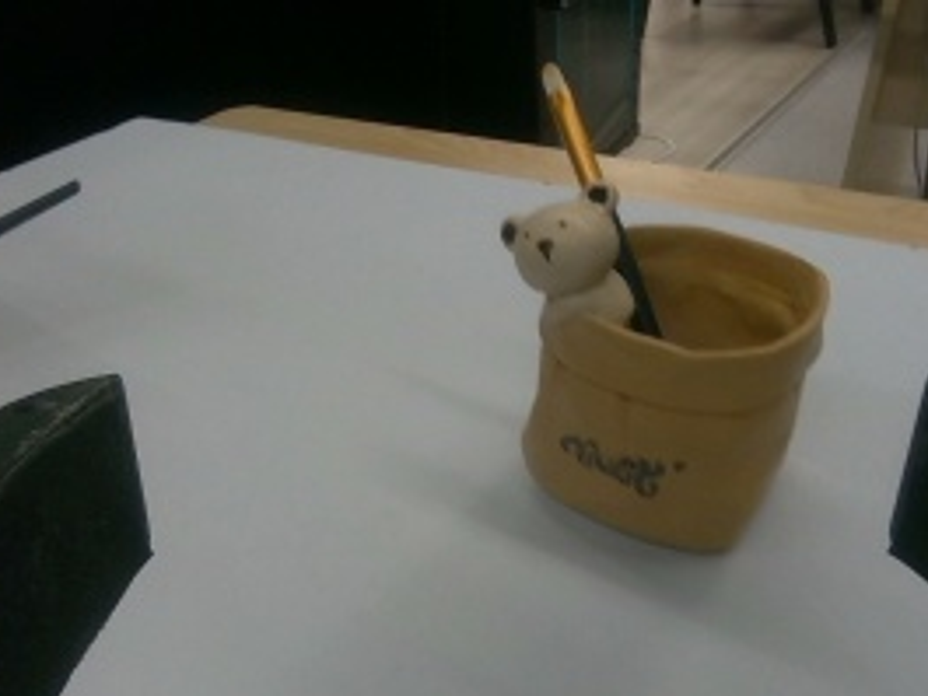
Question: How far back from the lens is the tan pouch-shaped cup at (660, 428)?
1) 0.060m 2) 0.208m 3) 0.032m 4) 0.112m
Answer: 2

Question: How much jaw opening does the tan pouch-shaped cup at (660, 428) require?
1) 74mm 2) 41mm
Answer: 1

